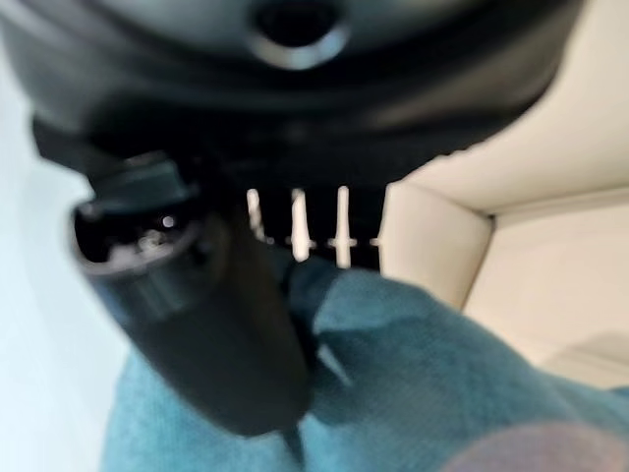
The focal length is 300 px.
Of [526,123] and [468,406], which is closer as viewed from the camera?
[468,406]

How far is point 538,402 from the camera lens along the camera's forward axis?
8.6cm

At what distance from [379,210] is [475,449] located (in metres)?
0.084

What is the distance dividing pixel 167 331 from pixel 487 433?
9.0cm

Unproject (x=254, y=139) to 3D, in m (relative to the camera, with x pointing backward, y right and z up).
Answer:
(-0.059, -0.012, 0.021)

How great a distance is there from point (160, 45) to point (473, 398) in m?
0.112

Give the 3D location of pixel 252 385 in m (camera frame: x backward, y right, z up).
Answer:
(-0.084, -0.017, -0.039)

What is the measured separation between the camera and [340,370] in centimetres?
9.6

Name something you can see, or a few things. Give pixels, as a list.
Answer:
- cushion (413, 374)

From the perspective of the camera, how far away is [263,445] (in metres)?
0.097

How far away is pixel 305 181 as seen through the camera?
73 mm

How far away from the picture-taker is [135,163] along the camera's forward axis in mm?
60

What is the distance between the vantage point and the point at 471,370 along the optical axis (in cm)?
9.1

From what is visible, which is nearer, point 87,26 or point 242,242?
point 87,26

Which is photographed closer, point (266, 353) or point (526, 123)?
point (266, 353)

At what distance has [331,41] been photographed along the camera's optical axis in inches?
1.88

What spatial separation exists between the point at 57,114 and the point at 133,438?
0.288 ft

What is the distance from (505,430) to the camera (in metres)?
0.082
